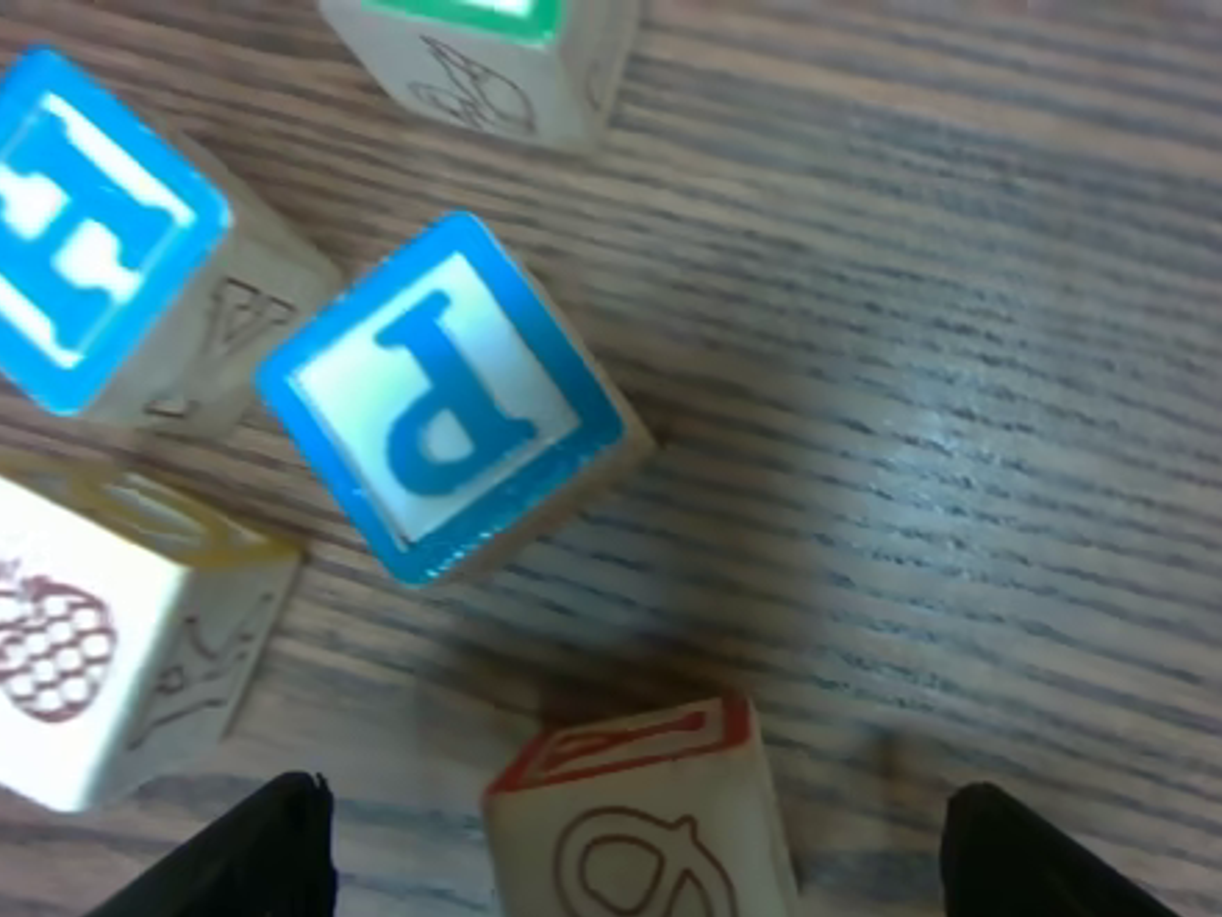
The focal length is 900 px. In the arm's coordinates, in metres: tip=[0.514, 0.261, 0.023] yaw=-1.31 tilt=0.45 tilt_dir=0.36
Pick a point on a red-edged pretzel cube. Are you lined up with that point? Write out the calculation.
Red-edged pretzel cube: pixel (629, 832)
Going straight down, the gripper lands at: (661, 827)
Error right in the image ≈ -0.003 m
Error up in the image ≈ 0.001 m
Image right, in the arm's axes = (cos(yaw), sin(yaw)) = (cos(-1.31), sin(-1.31)) = (0.258, -0.966)
Image up, in the arm's axes = (-sin(yaw), cos(yaw)) = (0.966, 0.258)
Move = error right × image right + error up × image up = -0.003 × (0.258, -0.966) + 0.001 × (0.966, 0.258) = (0.000, 0.003) m
Goal = tip + move = (0.514, 0.261) + (0.000, 0.003) = (0.514, 0.264) m
Distance to move = √(0.000² + 0.003²) = 0.003 m
Lined up (within 0.02 m)? 0.003 < 0.02, so yes
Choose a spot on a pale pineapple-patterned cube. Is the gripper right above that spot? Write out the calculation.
Pale pineapple-patterned cube: pixel (23, 637)
Going straight down, the gripper lands at: (661, 827)
Error right in the image ≈ -0.069 m
Error up in the image ≈ 0.018 m
Image right, in the arm's axes = (cos(yaw), sin(yaw)) = (cos(-1.31), sin(-1.31)) = (0.258, -0.966)
Image up, in the arm's axes = (-sin(yaw), cos(yaw)) = (0.966, 0.258)
Move = error right × image right + error up × image up = -0.069 × (0.258, -0.966) + 0.018 × (0.966, 0.258) = (0.000, 0.071) m
Goal = tip + move = (0.514, 0.261) + (0.000, 0.071) = (0.514, 0.332) m
Distance to move = √(0.000² + 0.071²) = 0.071 m
Lined up (within 0.02 m)? 0.071 ≥ 0.02, so no
